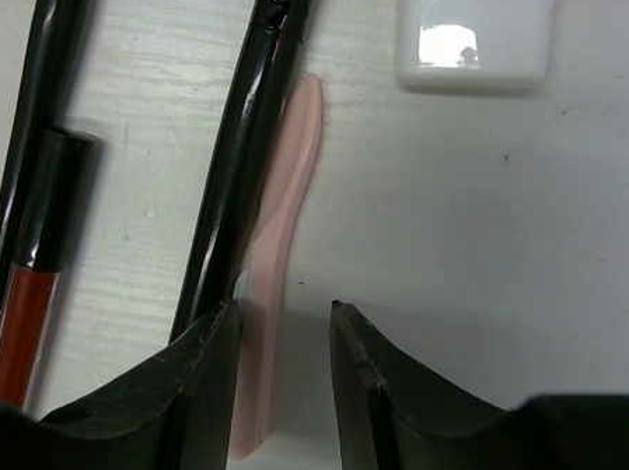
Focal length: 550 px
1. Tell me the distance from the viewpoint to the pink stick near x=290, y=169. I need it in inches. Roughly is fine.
6 inches
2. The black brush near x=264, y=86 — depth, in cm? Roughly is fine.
13 centimeters
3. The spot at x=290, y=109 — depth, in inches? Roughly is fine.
6 inches
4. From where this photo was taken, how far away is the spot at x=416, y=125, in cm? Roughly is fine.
14 centimeters
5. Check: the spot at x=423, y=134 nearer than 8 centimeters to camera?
Nope
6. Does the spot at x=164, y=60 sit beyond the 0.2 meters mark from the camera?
Nope
